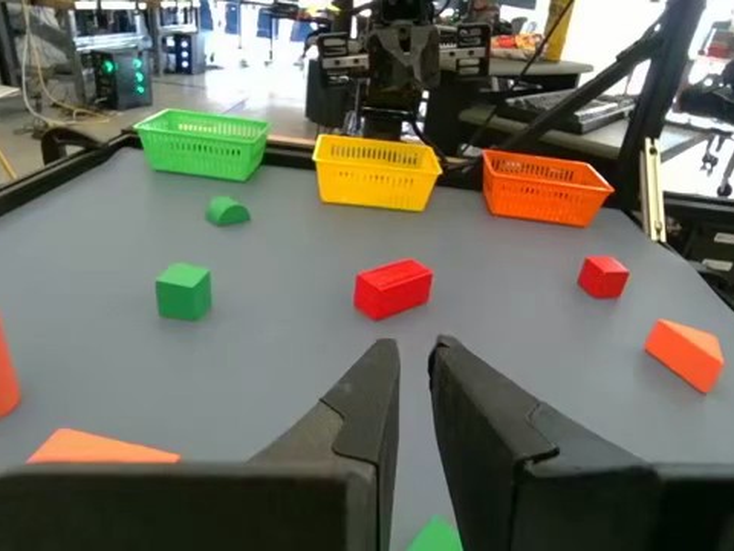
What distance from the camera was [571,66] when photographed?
3.711 ft

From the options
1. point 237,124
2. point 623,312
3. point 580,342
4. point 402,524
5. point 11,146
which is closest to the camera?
point 402,524

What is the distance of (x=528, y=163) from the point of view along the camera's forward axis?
0.679 metres

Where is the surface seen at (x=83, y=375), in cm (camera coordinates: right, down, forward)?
(-17.3, 6.1, 30.0)

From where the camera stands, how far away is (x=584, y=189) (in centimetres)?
60.1

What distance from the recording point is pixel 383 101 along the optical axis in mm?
683

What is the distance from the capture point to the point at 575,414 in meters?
0.316

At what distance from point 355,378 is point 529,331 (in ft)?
1.138

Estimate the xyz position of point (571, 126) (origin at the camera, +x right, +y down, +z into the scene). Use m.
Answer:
(0.326, -0.238, 0.790)

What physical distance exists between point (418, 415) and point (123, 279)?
266mm

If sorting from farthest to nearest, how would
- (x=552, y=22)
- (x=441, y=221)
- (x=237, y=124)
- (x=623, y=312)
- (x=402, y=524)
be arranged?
(x=552, y=22)
(x=237, y=124)
(x=441, y=221)
(x=623, y=312)
(x=402, y=524)

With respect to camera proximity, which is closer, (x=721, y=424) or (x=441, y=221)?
(x=721, y=424)

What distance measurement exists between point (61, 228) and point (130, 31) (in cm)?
521.7

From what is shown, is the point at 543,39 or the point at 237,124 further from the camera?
the point at 543,39

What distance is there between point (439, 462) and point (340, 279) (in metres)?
0.211

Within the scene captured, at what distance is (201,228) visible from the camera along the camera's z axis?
19.96 inches

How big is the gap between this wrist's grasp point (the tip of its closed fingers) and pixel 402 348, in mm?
257

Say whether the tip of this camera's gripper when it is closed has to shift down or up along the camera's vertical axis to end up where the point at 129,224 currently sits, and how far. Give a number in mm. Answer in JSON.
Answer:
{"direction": "up", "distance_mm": 72}

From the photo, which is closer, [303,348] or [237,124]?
[303,348]

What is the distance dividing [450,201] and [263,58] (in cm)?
497.4

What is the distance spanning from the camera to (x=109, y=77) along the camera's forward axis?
4440 mm

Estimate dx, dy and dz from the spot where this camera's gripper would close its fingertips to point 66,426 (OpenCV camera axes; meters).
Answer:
(-0.172, 0.061, 0.154)

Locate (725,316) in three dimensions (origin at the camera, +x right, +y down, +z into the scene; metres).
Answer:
(0.336, 0.038, 0.458)

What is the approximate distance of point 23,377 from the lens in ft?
0.964

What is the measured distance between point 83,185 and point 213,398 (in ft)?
1.333

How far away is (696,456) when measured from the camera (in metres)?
0.293

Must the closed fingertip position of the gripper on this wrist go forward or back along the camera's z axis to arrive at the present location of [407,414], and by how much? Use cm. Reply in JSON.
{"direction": "forward", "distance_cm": 19.2}
